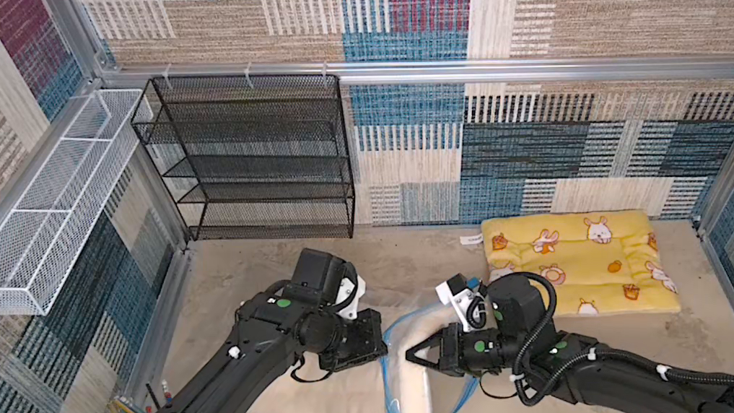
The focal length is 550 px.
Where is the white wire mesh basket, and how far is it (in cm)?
(27, 262), 71.9 cm
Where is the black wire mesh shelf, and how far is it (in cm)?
(243, 157), 110.8 cm
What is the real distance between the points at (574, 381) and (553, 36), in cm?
60.7
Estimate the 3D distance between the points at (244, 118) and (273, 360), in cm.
64.2
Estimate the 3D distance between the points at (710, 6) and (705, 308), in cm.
55.1
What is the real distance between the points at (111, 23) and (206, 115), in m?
0.203
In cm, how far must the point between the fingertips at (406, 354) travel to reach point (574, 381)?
27.7
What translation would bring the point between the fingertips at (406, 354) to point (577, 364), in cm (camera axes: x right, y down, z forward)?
20.6, -1.4, -18.7
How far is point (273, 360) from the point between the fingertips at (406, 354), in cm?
29.2
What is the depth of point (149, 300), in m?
1.136
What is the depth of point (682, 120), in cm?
106.9
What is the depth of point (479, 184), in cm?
118.5
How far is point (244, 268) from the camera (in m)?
1.177
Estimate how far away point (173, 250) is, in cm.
125.1
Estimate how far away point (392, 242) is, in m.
1.209
